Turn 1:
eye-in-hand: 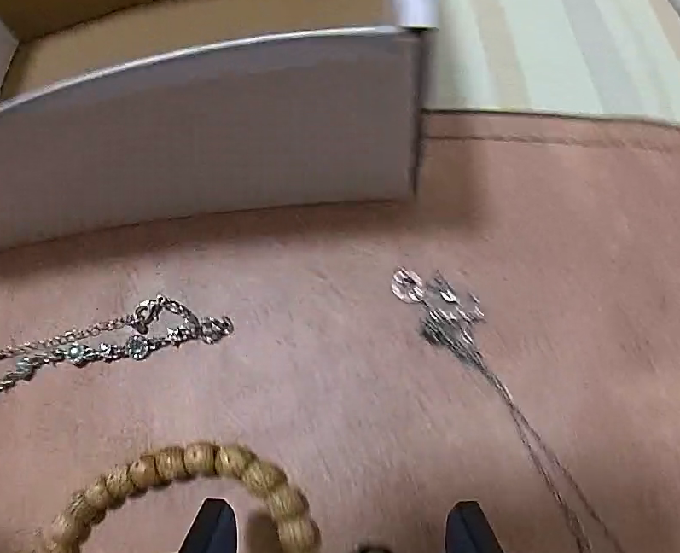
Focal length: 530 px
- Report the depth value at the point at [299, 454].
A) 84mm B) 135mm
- B
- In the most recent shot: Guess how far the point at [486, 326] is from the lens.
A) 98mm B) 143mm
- B
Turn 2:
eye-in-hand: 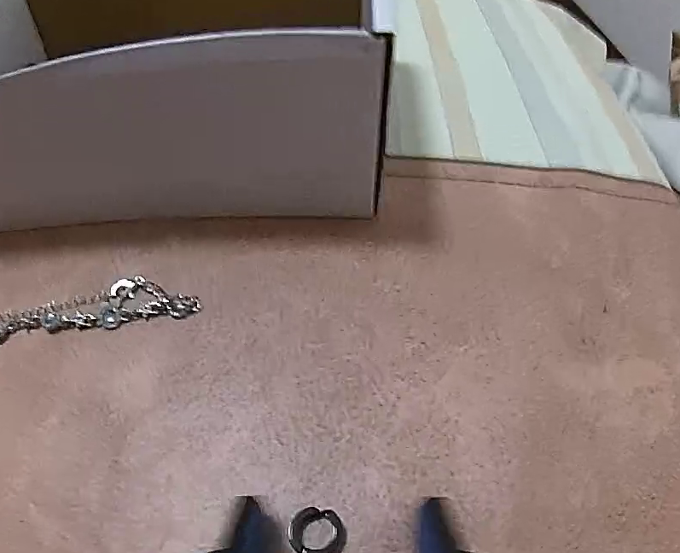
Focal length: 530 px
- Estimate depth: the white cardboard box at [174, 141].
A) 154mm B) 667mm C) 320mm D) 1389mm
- A
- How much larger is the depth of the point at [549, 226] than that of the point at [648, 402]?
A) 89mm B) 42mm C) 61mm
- B
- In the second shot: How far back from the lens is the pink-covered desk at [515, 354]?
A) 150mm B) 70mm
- A
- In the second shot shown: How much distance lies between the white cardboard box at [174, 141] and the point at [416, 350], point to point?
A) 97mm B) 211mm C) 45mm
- A
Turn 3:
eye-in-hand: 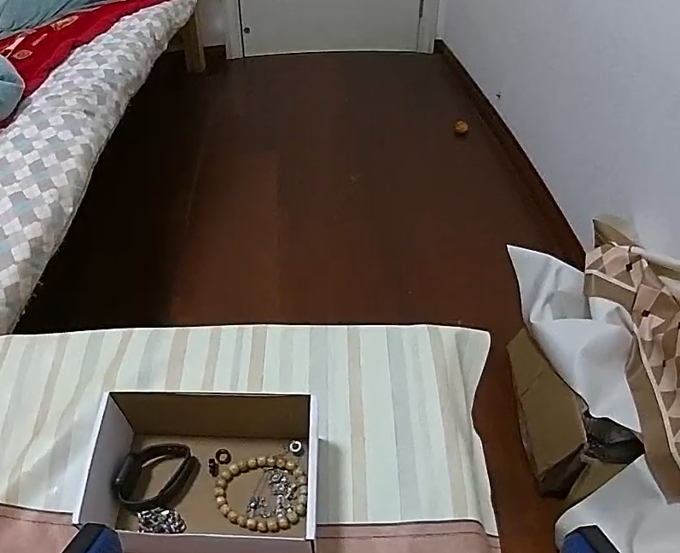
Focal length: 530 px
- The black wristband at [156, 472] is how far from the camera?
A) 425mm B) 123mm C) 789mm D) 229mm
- A
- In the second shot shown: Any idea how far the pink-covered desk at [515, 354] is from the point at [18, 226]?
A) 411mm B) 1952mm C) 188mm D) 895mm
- C
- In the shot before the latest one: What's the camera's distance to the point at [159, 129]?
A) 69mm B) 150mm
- B
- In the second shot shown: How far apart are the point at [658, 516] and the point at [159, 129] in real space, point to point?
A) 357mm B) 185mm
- B
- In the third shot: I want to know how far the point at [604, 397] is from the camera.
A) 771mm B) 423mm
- A
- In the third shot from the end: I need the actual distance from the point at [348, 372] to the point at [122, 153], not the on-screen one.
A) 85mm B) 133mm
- A
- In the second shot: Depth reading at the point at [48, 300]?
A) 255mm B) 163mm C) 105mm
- B
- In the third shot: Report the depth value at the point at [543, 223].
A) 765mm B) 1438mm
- B
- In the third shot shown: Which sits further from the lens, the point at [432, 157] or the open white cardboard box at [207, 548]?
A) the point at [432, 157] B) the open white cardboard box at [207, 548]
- A
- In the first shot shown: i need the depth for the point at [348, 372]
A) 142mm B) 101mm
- A
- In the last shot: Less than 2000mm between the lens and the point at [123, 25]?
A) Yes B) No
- A
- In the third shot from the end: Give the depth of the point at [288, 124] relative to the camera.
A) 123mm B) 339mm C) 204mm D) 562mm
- A
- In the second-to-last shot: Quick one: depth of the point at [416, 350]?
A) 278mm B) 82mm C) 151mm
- C
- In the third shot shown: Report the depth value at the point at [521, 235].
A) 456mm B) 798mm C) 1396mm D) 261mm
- C
